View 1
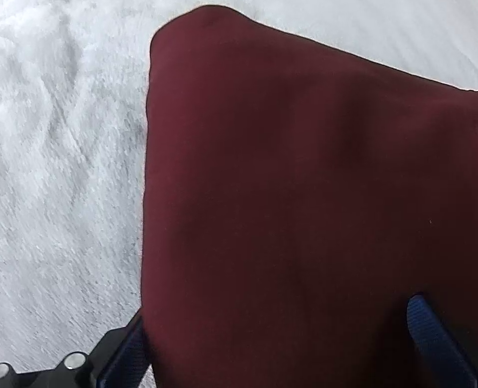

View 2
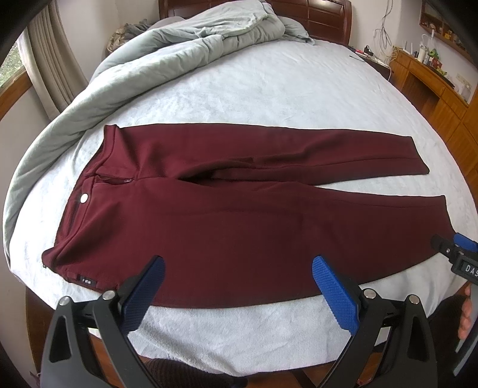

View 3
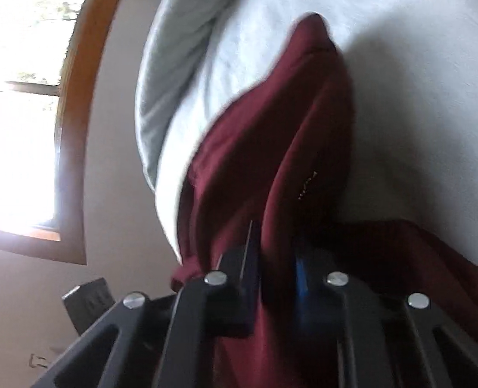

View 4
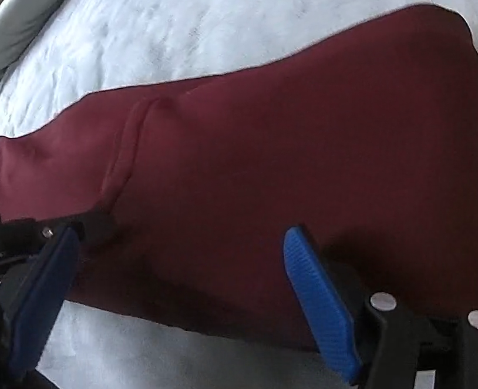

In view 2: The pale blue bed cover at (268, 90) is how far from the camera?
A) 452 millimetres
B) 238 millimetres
A
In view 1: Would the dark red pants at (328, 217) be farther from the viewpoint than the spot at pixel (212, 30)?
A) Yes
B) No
B
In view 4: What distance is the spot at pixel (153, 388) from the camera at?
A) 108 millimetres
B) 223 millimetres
B
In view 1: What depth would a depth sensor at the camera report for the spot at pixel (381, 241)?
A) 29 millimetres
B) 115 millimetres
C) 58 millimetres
B
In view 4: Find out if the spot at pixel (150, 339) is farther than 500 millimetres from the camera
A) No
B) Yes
A
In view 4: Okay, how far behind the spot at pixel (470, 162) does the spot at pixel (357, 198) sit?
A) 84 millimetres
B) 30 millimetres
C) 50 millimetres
B
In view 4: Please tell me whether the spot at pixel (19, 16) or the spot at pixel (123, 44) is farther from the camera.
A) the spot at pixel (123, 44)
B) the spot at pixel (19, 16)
B
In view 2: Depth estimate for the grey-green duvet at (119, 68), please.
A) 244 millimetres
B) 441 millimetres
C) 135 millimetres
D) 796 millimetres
B
